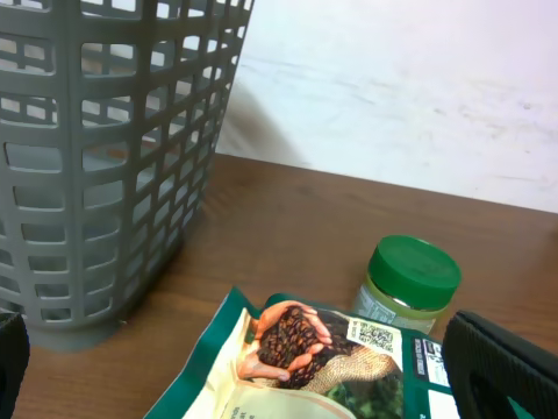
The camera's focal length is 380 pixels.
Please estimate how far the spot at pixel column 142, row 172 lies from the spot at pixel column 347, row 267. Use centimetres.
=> 26.8
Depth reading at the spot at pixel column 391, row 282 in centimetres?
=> 29.7
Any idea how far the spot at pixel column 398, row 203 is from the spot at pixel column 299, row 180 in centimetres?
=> 15.3
